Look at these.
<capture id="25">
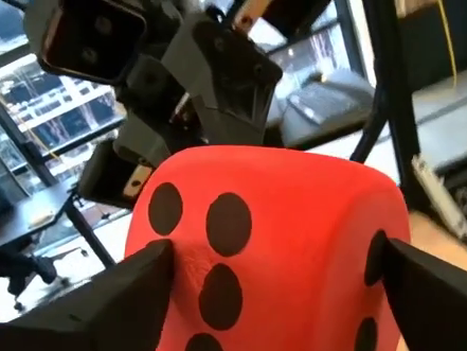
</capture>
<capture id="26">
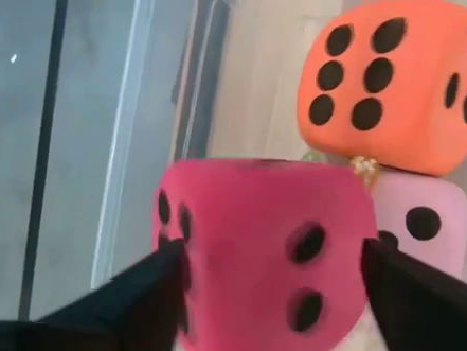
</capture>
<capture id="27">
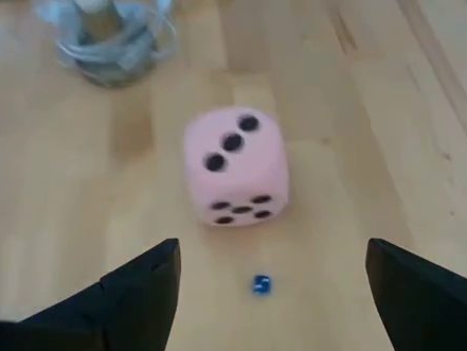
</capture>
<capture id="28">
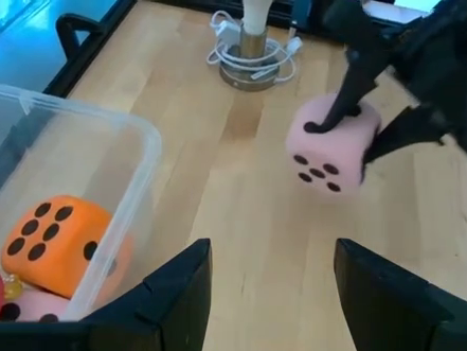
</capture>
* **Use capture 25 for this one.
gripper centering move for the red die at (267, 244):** 0.3cm left, 1.3cm up
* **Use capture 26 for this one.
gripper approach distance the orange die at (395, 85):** 7.9cm
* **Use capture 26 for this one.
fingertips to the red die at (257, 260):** 0.8cm
